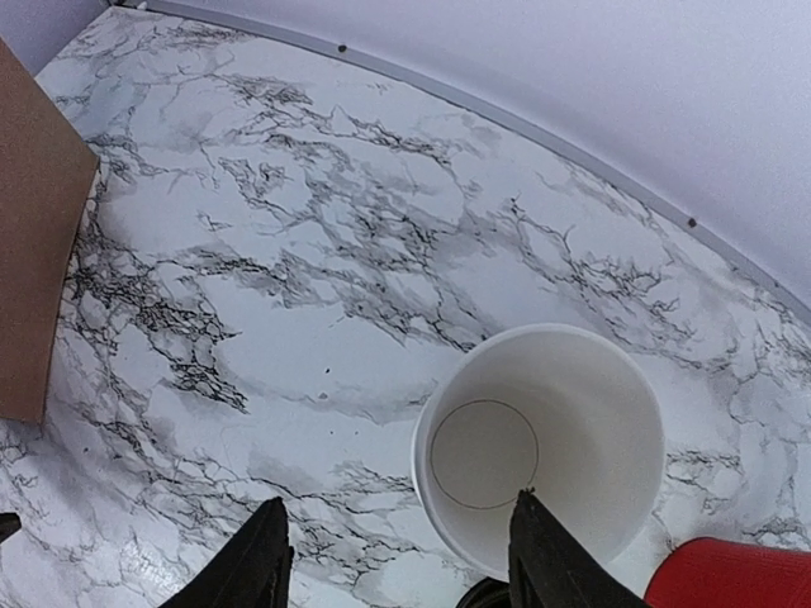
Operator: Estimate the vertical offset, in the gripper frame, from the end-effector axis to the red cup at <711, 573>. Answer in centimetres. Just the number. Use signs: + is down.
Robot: 16.8
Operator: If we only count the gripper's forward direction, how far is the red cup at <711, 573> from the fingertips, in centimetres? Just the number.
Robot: 3.8
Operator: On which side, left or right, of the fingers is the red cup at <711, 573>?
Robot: right
